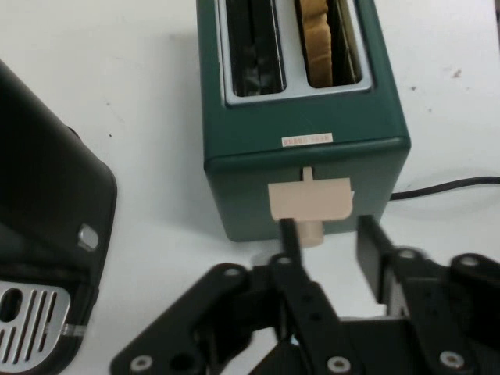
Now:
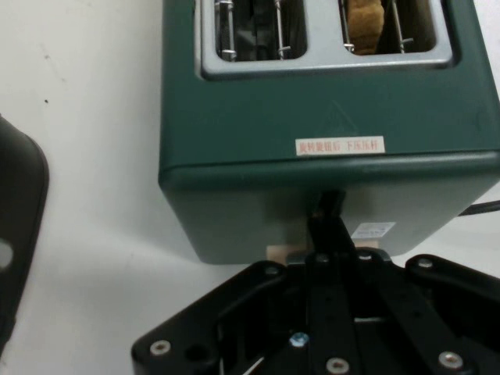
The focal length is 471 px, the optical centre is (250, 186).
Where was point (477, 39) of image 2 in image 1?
[388, 74]
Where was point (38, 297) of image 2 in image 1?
[114, 273]
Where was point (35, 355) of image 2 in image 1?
[114, 313]
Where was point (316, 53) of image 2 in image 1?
[291, 88]
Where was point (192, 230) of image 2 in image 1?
[223, 206]
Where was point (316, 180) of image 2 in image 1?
[295, 161]
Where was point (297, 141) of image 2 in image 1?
[282, 138]
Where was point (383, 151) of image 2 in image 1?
[331, 141]
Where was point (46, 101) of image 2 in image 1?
[110, 135]
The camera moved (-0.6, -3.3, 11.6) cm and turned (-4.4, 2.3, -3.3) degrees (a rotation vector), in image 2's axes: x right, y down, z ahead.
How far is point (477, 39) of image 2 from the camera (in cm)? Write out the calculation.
In image 1: (388, 74)
Lens distortion: small
Corrected for the turn = (388, 74) rotated by (4.4, -2.3, 3.3) degrees = (378, 44)
Shift in x = 378 − 477 = -99 px
Pixels from centre = 378 − 250 = 128 px
Depth = (focal length × move right − pixels from centre × move ahead) / shift = (471 × (-0.6) − 128 × 11.6) / (-99) = (-282.6 − 1484.8) / (-99) = -1767.4 / (-99) = 17.9 cm
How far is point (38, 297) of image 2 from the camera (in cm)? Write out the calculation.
In image 1: (114, 273)
Lens distortion: small
Corrected for the turn = (114, 273) rotated by (4.4, -2.3, 3.3) degrees = (91, 228)
Shift in y = 228 − 297 = -69 px
Pixels from centre = 228 − 186 = 42 px
Depth = (focal length × move down − pixels from centre × move ahead) / shift = (471 × (-3.3) − 42 × 11.6) / (-69) = (-1554.3 − 487.2) / (-69) = -2041.5 / (-69) = 29.6 cm
